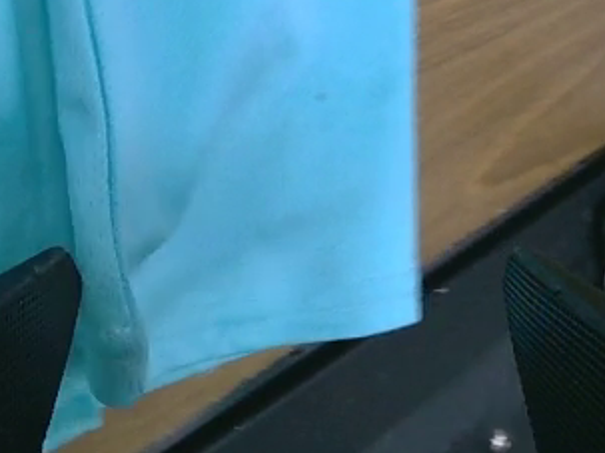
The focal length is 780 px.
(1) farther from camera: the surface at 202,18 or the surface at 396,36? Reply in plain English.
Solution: For the surface at 202,18 versus the surface at 396,36, the deeper object is the surface at 396,36.
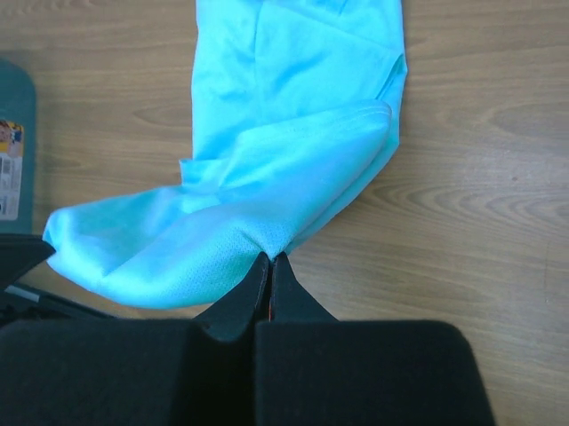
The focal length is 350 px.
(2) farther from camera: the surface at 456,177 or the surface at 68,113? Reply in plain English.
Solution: For the surface at 456,177 versus the surface at 68,113, the deeper object is the surface at 68,113.
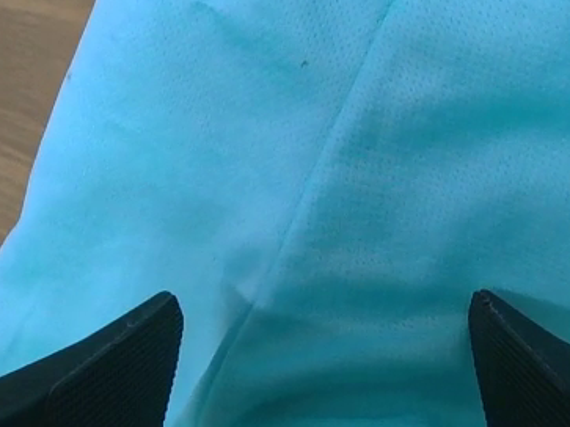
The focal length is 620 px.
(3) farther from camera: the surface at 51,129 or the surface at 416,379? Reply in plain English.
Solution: For the surface at 51,129 versus the surface at 416,379, the deeper object is the surface at 51,129.
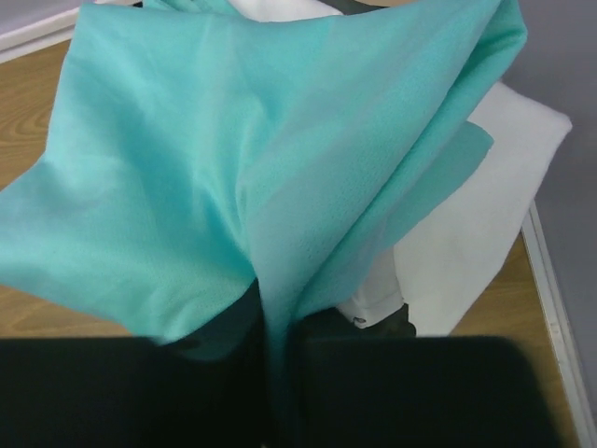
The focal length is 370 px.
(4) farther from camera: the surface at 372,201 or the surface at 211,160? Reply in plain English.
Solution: For the surface at 372,201 versus the surface at 211,160, the deeper object is the surface at 211,160.
